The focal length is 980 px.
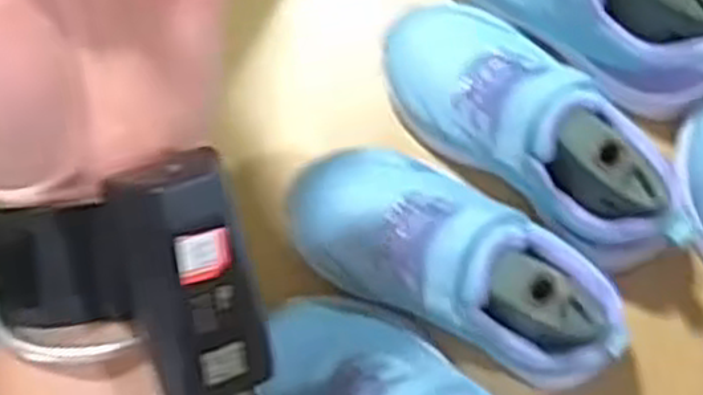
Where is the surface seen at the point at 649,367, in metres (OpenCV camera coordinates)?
(0.143, 0.082, 0.469)

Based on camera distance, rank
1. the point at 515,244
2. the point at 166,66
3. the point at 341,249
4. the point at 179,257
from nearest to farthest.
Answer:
1. the point at 179,257
2. the point at 166,66
3. the point at 515,244
4. the point at 341,249

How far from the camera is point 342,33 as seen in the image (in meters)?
0.522

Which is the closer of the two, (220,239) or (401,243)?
(220,239)

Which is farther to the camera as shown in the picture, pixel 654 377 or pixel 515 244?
pixel 654 377

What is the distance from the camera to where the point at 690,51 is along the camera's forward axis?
1.403 ft

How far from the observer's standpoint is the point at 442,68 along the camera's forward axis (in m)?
0.468

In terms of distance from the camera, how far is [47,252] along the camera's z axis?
11.38 inches

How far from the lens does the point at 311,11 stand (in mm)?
525

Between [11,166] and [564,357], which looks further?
[564,357]

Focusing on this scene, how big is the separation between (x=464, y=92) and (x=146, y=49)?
0.650 feet

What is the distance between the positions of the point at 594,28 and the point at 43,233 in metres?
0.268

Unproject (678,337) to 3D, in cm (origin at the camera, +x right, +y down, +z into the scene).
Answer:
(15.8, 6.7, 46.8)

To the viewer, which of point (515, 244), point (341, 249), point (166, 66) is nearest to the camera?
point (166, 66)

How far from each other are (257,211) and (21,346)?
210mm

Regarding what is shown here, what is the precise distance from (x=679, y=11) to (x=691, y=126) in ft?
0.237

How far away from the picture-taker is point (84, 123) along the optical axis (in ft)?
0.941

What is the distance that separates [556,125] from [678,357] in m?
0.137

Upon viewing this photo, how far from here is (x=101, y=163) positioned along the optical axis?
0.949 ft

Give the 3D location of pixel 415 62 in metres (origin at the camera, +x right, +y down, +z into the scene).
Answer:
(0.032, -0.066, 0.475)

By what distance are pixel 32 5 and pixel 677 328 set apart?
1.091ft

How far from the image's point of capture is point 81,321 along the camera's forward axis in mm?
295

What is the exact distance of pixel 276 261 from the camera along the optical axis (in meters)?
0.503
